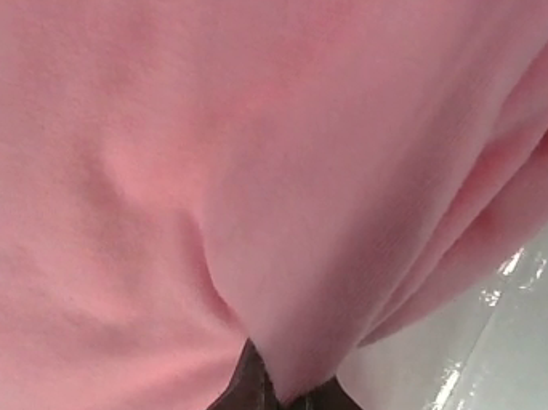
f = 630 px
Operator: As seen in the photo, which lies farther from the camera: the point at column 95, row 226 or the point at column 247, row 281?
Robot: The point at column 95, row 226
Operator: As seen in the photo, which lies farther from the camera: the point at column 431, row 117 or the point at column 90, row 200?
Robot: The point at column 90, row 200
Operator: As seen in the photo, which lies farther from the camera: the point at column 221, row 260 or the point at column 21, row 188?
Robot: The point at column 21, row 188
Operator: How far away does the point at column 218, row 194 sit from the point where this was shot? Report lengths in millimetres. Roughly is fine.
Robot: 138 mm
